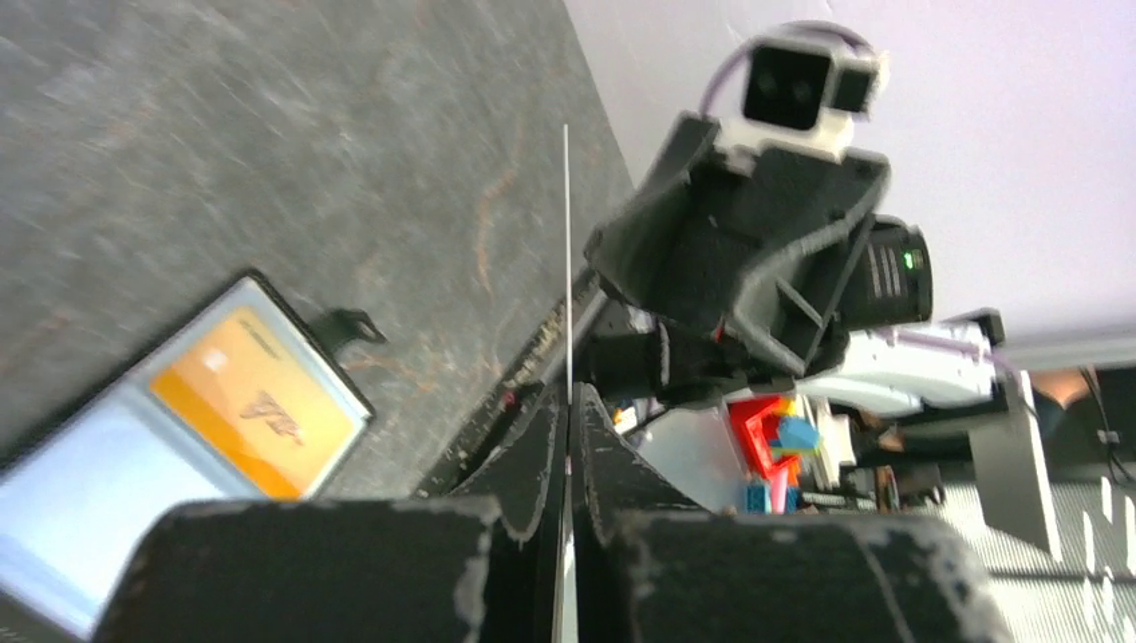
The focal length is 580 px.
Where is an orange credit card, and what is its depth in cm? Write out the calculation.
Position in the image: (239, 389)
Opposite edges: (196, 344), (320, 477)
Apparent span = sqrt((320 - 196)^2 + (477 - 344)^2) = 182 px
Real span: about 8.5 cm
Depth = focal length * real span / apparent span = 580 * 8.5 / 182 = 27.1 cm
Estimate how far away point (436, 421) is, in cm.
36.9
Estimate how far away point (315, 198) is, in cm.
31.8
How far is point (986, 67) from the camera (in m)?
0.553
